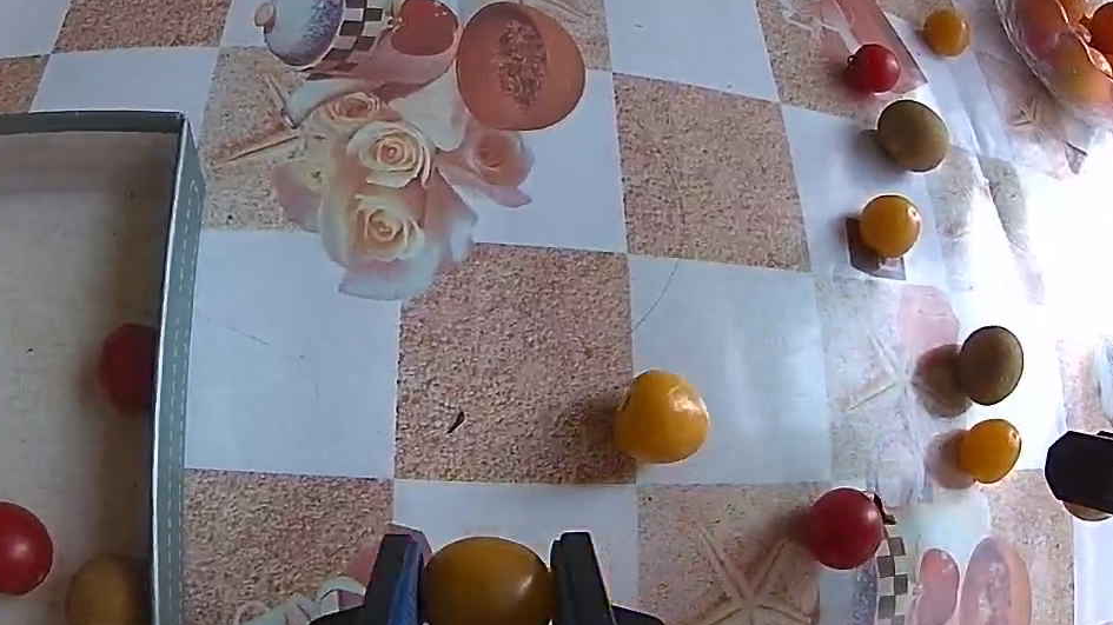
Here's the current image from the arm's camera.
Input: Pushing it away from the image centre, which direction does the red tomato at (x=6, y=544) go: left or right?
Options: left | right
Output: left
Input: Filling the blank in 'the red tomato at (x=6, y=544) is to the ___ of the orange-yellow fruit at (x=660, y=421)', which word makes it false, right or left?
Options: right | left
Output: right
